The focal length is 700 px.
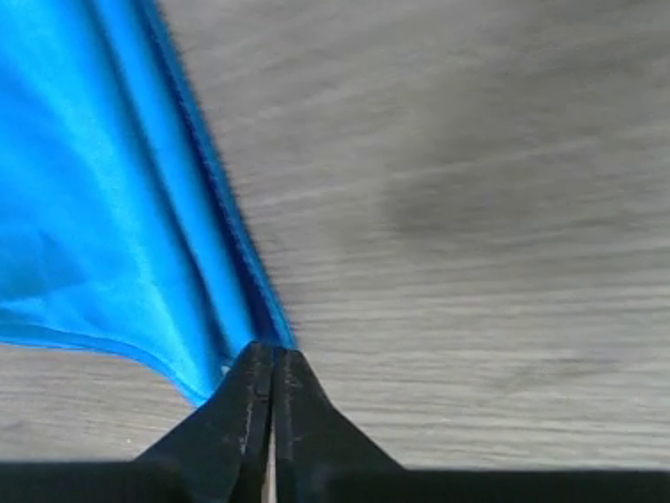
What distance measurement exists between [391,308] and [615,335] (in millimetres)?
51

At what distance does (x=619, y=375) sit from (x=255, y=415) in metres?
0.089

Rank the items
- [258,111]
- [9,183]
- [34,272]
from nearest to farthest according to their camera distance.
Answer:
1. [258,111]
2. [9,183]
3. [34,272]

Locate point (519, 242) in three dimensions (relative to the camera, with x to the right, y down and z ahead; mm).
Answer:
(38, -2, 147)

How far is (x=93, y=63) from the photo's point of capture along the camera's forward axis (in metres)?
0.166

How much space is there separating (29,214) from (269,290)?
90 millimetres

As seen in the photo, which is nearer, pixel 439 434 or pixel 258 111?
pixel 258 111

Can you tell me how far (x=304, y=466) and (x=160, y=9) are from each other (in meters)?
0.118

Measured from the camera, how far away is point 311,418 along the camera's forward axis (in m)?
0.099

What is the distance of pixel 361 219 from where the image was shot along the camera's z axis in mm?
163

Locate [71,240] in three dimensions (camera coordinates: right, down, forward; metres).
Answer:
(-0.084, -0.003, 0.217)

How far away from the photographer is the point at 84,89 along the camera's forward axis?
0.559 ft

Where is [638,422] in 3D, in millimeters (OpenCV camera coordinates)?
(67, 38, 156)

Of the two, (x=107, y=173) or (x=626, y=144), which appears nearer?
(x=626, y=144)

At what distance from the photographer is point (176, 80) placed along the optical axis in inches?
6.54

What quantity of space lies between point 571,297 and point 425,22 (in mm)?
63

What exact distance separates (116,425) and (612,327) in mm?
203

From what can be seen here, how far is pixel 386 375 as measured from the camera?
186 mm

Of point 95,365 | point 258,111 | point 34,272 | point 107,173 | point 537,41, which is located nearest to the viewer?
point 537,41

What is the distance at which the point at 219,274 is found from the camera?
184 mm

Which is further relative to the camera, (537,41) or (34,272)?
(34,272)

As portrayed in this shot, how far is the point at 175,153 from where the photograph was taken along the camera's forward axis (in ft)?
0.563

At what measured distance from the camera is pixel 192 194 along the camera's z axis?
6.93 inches
